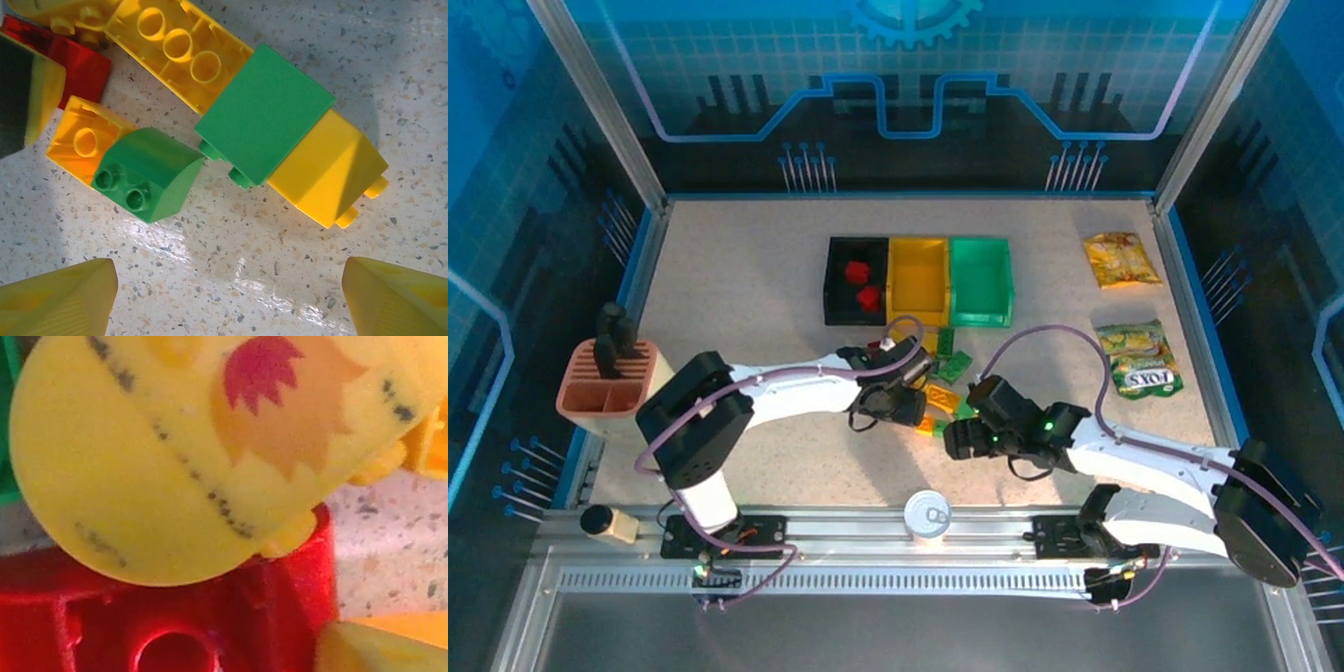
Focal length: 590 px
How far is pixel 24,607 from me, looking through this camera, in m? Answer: Around 0.084 m.
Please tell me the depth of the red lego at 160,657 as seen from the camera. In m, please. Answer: That's 0.093 m.
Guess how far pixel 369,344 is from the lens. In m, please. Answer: That's 0.074 m.
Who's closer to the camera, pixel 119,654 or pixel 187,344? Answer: Pixel 187,344 is closer to the camera.
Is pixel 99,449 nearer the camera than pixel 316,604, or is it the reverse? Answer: The nearer one is pixel 99,449.
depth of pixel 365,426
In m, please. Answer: Roughly 0.077 m from the viewpoint.
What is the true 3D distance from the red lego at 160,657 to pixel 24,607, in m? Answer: Roughly 0.022 m in a straight line.
